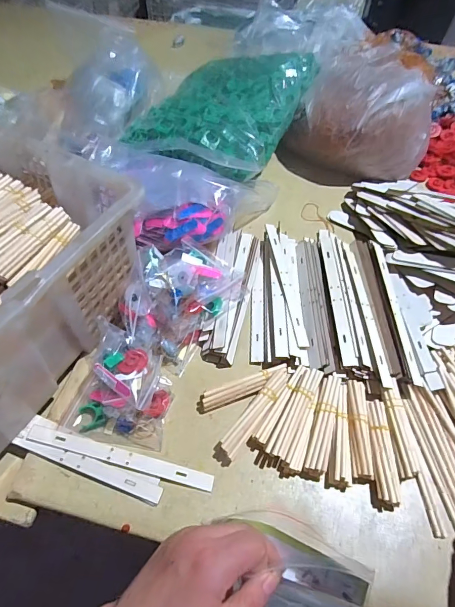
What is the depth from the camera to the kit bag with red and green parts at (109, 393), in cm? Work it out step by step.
Edges: (141, 339), (102, 441)
Real size parallel to the image plane ≈ 12.0 cm
Size in the image = √((141 − 102)² + (441 − 339)²) = 109 px
Focal length ≈ 370 px
Depth = focal length × real size / size in the image = 370 × 12.0 / 109 = 40.7 cm
